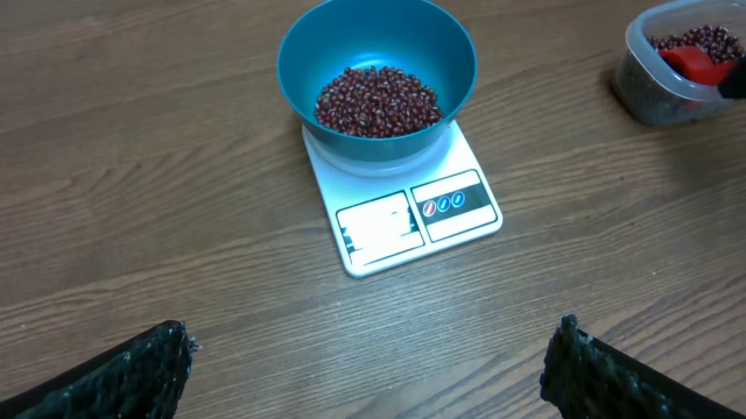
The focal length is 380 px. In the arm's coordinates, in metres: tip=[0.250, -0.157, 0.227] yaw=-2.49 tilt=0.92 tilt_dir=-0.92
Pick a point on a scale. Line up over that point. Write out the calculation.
Scale: at (413, 204)
Where the gripper would land: (367, 380)
Offset right in the picture ≈ 0.039 m
Offset up in the picture ≈ 0.149 m
Picture right, in the arm's axes = (cos(yaw), sin(yaw)) = (cos(-2.49), sin(-2.49)) = (-0.795, -0.606)
Picture up, in the arm's axes = (-sin(yaw), cos(yaw)) = (0.606, -0.795)
Move = offset right × picture right + offset up × picture up = 0.039 × (-0.795, -0.606) + 0.149 × (0.606, -0.795) = (0.059, -0.142) m
Target = tip + move = (0.250, -0.157) + (0.059, -0.142) = (0.309, -0.299) m
Length of the move = √(0.059² + (-0.142)²) = 0.154 m
Lined up before the move (within 0.02 m)? 0.154 ≥ 0.02, so no
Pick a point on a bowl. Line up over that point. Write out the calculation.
Bowl: at (402, 34)
Where the gripper would land: (367, 380)
Offset right in the picture ≈ 0.028 m
Offset up in the picture ≈ 0.309 m
Picture right, in the arm's axes = (cos(yaw), sin(yaw)) = (cos(-2.49), sin(-2.49)) = (-0.795, -0.606)
Picture up, in the arm's axes = (-sin(yaw), cos(yaw)) = (0.606, -0.795)
Move = offset right × picture right + offset up × picture up = 0.028 × (-0.795, -0.606) + 0.309 × (0.606, -0.795) = (0.165, -0.263) m
Target = tip + move = (0.250, -0.157) + (0.165, -0.263) = (0.415, -0.420) m
Length of the move = √(0.165² + (-0.263)²) = 0.310 m
Lined up before the move (within 0.02 m)? 0.310 ≥ 0.02, so no
